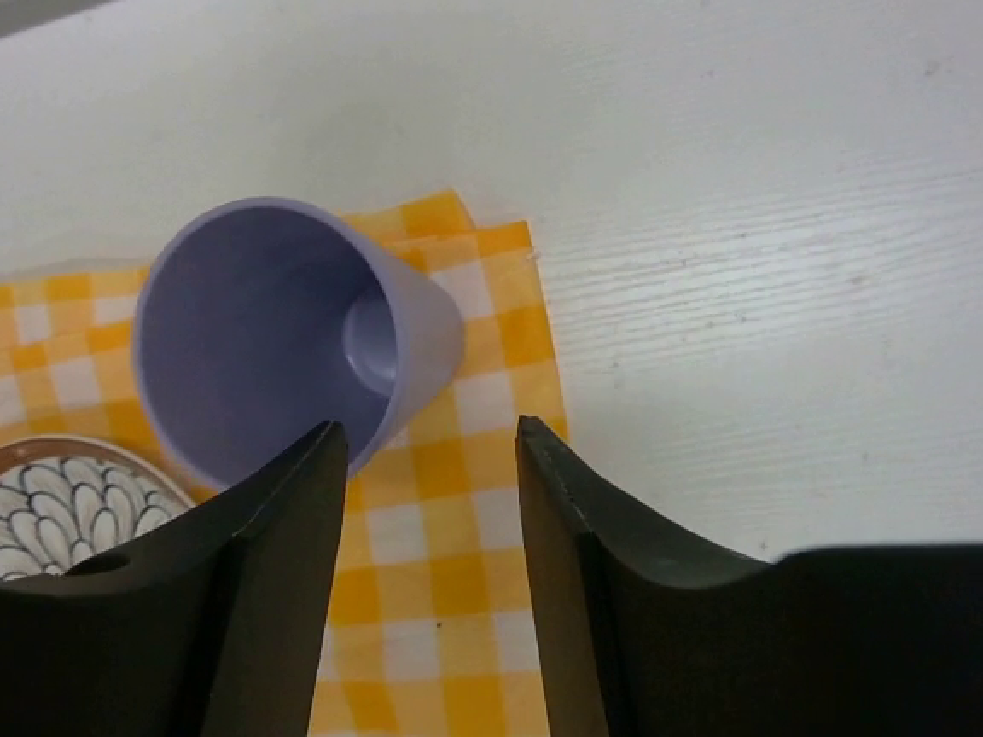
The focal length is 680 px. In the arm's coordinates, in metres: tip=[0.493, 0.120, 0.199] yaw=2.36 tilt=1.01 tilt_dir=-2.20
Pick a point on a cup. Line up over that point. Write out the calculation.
Cup: pixel (272, 333)
Spot straight below the gripper: (529, 427)
Error right in the image ≈ -0.084 m
Error up in the image ≈ 0.036 m
Image right, in the arm's axes = (cos(yaw), sin(yaw)) = (cos(2.36), sin(2.36)) = (-0.710, 0.704)
Image up, in the arm's axes = (-sin(yaw), cos(yaw)) = (-0.704, -0.710)
Move = error right × image right + error up × image up = -0.084 × (-0.710, 0.704) + 0.036 × (-0.704, -0.710) = (0.034, -0.085) m
Target = tip + move = (0.493, 0.120) + (0.034, -0.085) = (0.527, 0.035) m
Length of the move = √(0.034² + (-0.085)²) = 0.092 m
Lined up before moving (within 0.02 m)? 0.092 ≥ 0.02, so no
